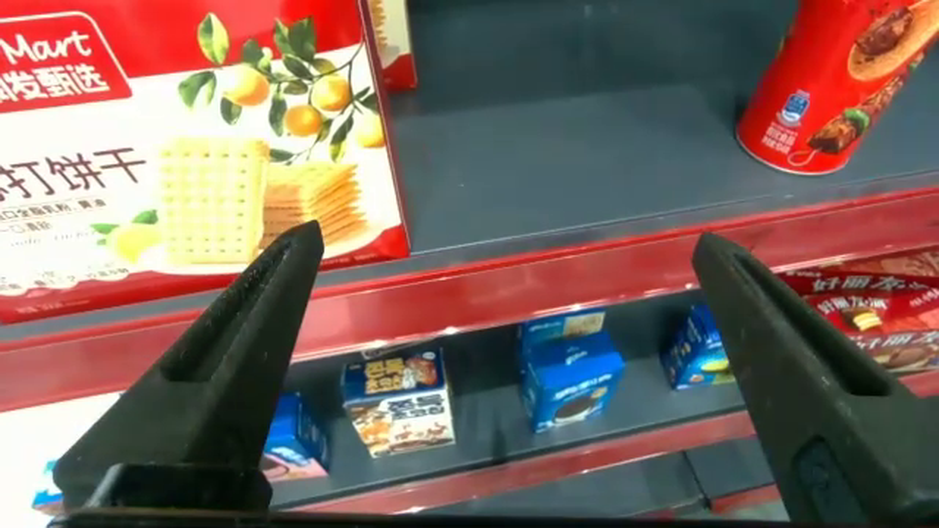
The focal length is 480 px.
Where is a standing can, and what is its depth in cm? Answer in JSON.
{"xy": [837, 81], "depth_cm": 24.5}
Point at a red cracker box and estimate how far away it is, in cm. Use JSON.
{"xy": [175, 147], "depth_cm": 18.0}
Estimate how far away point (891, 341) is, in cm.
56.9
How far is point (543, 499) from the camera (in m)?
0.87
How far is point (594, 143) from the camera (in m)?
0.31
